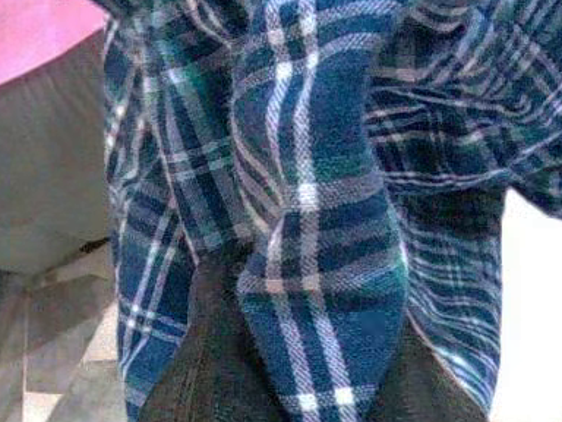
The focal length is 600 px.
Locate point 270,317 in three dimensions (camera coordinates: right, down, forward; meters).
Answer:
(-0.001, 0.011, 0.063)

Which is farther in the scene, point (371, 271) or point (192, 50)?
point (192, 50)

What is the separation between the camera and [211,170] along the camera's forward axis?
0.336ft

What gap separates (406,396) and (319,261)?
0.055 ft

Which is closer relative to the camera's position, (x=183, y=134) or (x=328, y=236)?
(x=328, y=236)

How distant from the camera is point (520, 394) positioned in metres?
0.721

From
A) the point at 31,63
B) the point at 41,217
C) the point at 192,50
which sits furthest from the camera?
the point at 41,217

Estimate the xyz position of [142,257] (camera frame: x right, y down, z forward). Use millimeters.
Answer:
(-29, 10, 125)

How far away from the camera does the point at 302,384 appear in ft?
0.201

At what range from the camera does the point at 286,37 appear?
64mm

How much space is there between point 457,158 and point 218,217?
75mm

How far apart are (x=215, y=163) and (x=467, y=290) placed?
0.091 metres

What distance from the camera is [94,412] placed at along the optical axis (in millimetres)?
971

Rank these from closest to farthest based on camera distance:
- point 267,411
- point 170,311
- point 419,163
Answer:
point 267,411, point 170,311, point 419,163

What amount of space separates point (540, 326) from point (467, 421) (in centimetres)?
75.7

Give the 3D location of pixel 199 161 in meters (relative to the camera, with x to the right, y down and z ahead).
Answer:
(-0.014, -0.008, 0.103)

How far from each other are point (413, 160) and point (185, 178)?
6.8cm

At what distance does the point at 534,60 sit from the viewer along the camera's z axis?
0.147m

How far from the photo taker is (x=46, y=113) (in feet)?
2.460

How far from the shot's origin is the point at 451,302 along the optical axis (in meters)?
0.159

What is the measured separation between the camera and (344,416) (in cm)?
6.1

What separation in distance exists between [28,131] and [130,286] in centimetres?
71.0

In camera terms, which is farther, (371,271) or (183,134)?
(183,134)
